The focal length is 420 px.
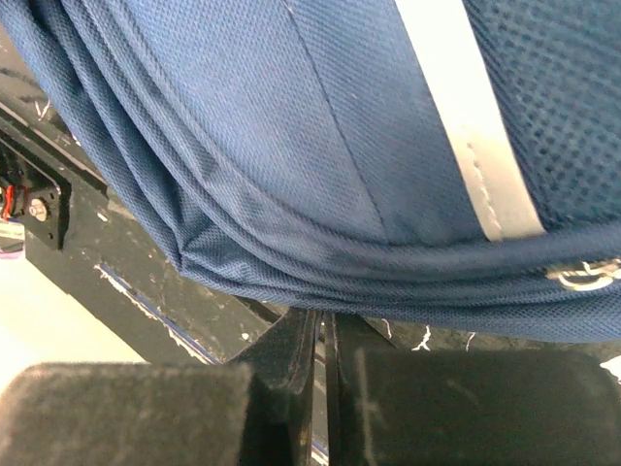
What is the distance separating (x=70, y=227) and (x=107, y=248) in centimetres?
4.7

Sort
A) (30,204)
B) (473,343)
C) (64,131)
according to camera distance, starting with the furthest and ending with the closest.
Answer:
(30,204) → (64,131) → (473,343)

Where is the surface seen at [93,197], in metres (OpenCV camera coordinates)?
(-0.167, -0.027, 0.330)

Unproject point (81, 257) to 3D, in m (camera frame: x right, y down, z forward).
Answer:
(-0.192, 0.021, 0.360)

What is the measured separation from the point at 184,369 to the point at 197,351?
0.981 ft

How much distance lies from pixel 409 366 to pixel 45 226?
0.408 meters

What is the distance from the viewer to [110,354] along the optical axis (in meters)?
0.383

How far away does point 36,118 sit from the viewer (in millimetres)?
337

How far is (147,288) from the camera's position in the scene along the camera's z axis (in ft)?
1.076

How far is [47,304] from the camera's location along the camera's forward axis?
41.8 centimetres

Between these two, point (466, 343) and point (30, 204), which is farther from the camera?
point (30, 204)

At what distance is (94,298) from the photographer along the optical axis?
14.50 inches

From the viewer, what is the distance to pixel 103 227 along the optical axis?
0.334 meters

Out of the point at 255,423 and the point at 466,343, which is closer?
the point at 255,423

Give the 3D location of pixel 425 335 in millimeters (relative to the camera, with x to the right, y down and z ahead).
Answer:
(59, 52, 211)

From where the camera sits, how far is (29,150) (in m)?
0.350

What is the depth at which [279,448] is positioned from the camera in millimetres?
54

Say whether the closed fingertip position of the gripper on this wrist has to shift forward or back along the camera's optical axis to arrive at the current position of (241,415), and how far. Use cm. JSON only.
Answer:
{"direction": "back", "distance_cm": 11.6}

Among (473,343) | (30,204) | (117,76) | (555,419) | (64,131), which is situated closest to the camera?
(555,419)

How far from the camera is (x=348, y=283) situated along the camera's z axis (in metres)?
0.117

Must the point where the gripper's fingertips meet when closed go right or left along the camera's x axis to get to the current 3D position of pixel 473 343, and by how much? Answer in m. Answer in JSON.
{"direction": "right", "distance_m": 0.074}

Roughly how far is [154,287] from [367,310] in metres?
0.245

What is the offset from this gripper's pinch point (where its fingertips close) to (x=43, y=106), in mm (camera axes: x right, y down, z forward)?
(-205, -116, 173)

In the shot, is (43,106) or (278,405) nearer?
(278,405)

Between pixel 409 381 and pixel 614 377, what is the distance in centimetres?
19.0

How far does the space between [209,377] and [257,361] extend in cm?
4.8

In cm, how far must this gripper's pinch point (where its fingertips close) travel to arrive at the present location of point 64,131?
27.1
